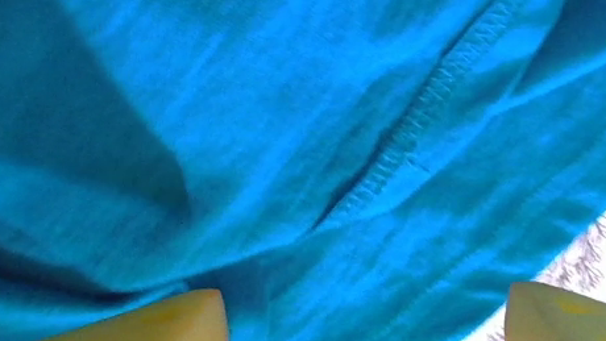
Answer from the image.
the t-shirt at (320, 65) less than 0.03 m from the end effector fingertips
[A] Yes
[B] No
B
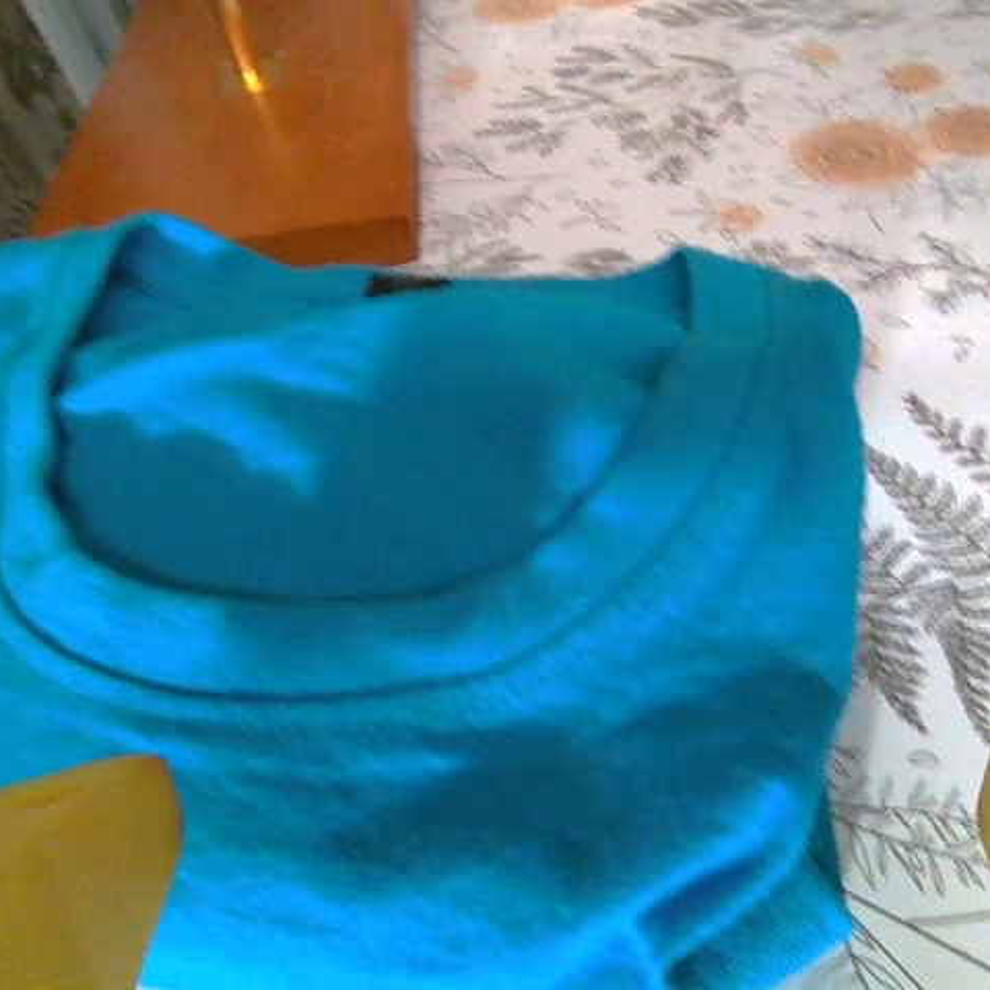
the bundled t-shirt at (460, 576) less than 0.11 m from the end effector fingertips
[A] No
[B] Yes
B
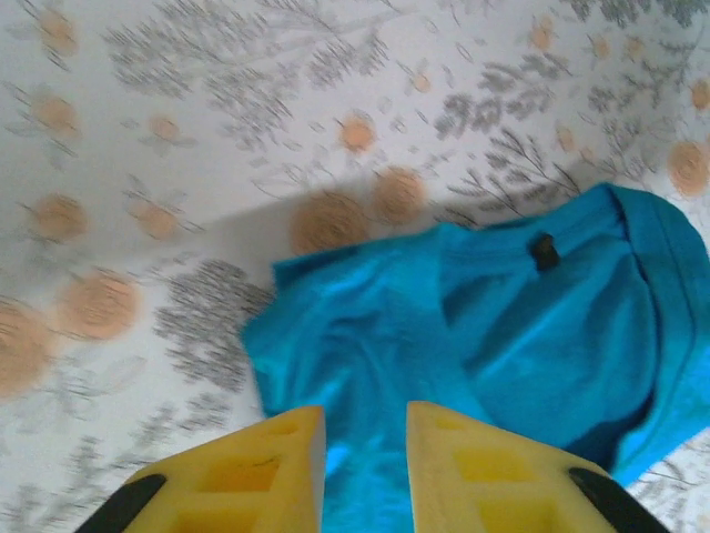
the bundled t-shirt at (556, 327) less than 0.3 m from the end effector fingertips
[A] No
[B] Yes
B
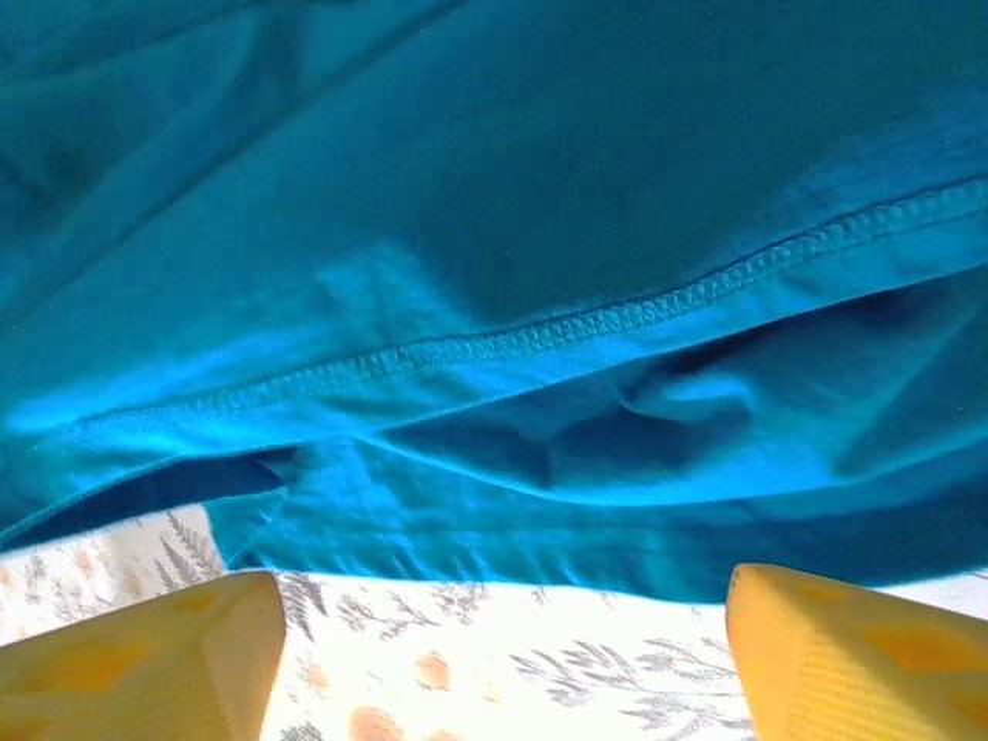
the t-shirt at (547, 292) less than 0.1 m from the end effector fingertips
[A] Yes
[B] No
A
